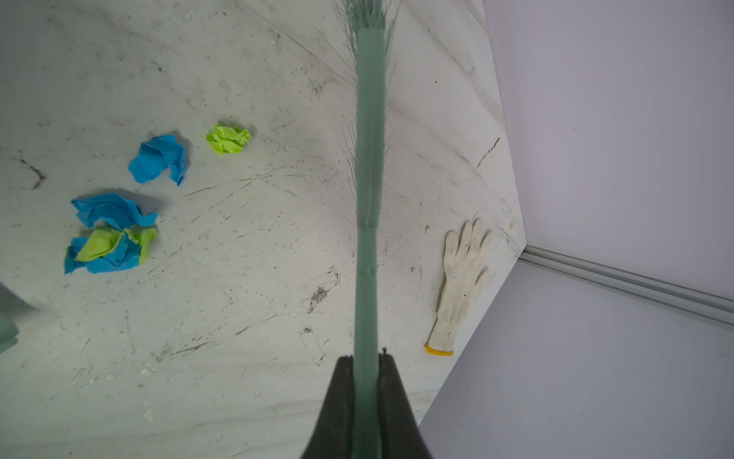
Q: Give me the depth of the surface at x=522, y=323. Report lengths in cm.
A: Around 54.2 cm
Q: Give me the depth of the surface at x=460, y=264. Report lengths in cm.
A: Around 40.8 cm
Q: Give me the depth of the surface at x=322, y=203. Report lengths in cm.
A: Around 24.8 cm
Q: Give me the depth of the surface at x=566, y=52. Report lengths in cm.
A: Around 32.9 cm
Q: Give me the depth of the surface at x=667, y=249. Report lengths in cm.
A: Around 41.5 cm
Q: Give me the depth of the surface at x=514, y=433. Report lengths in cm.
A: Around 43.8 cm
